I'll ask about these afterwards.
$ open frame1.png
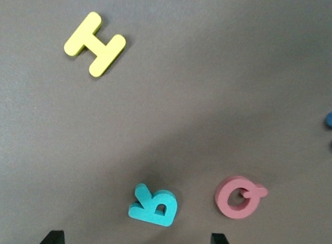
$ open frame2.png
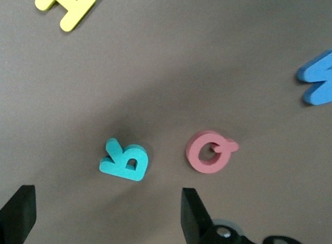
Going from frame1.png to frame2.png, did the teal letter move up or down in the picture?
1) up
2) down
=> 1) up
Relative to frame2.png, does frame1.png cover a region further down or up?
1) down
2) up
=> 2) up
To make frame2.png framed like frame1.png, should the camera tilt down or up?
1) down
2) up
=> 2) up
